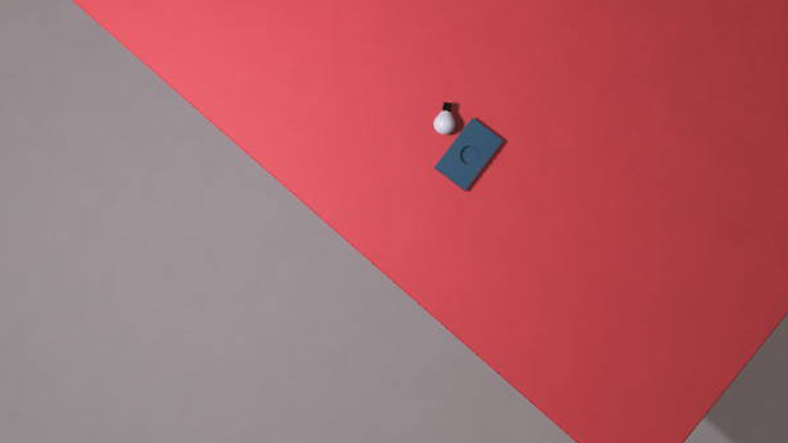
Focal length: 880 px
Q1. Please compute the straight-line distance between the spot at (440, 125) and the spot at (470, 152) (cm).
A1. 5.6

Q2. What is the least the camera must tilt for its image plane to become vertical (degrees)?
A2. 88

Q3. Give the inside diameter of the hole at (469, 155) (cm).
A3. 2.5

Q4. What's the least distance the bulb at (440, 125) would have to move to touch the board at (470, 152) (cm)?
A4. 1.0

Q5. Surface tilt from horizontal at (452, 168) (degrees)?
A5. 1

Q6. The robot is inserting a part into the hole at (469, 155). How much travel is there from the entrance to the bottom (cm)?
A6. 0.6

